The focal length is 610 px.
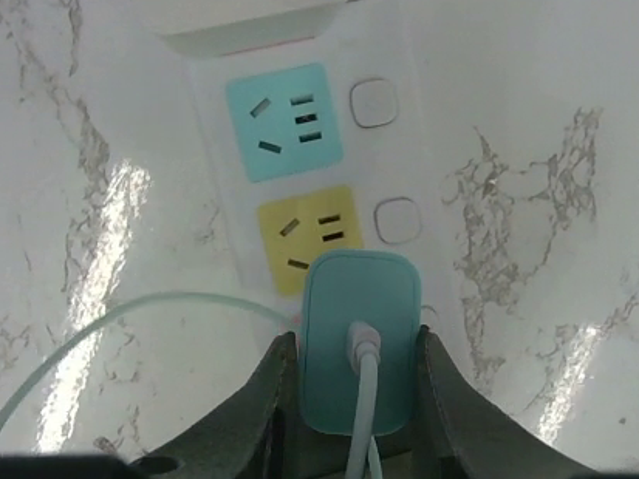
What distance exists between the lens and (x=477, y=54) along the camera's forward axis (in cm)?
24.3

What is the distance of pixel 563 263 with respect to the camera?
0.855 ft

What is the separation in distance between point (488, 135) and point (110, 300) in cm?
16.5

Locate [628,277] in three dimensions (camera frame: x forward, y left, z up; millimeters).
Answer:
(265, -141, -17)

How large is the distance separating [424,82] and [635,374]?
6.66 inches

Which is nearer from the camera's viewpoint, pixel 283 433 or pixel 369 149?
pixel 283 433

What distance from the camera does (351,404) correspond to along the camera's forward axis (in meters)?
0.137

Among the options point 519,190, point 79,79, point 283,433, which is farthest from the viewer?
point 519,190

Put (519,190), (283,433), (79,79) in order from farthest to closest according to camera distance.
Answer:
(519,190)
(79,79)
(283,433)

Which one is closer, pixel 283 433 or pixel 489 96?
pixel 283 433

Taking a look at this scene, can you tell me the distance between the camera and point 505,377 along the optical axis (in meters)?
0.266

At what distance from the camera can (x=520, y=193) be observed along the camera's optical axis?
0.832 feet

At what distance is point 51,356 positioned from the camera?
24.3 centimetres

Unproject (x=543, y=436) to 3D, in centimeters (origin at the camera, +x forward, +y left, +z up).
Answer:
(27.3, -10.6, -9.3)

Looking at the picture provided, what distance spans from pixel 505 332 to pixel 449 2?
140 millimetres

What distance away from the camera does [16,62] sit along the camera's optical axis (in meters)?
0.226

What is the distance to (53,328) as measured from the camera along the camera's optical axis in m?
0.242

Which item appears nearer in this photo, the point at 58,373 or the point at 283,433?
the point at 283,433

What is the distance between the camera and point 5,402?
9.61 inches

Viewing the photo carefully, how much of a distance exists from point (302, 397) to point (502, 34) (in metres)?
0.189

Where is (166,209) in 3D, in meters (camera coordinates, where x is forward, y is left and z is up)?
(0.239, 0.058, 0.011)

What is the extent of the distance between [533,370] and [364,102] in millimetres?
141

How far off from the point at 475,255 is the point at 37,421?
191mm
